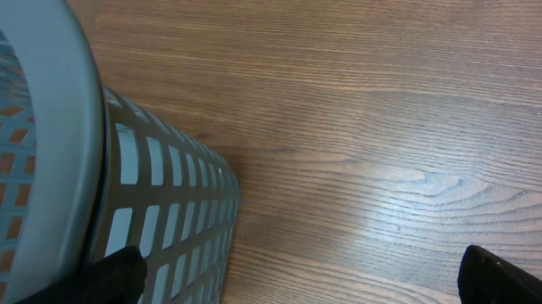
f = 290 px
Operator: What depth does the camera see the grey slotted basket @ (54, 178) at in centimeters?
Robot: around 7 cm
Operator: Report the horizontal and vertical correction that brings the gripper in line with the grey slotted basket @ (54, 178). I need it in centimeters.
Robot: left: 6 cm and up: 4 cm
